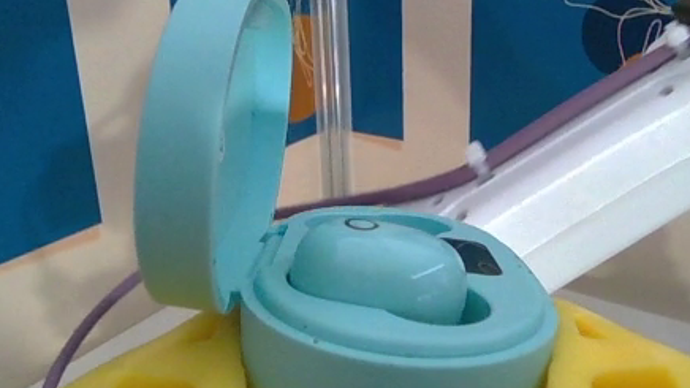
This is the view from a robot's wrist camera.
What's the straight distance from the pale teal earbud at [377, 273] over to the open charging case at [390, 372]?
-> 0.012 m.
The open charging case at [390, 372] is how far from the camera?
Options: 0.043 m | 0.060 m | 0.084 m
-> 0.060 m
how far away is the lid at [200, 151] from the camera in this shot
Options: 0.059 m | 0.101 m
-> 0.059 m
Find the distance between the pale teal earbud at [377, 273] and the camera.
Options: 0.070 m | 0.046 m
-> 0.070 m
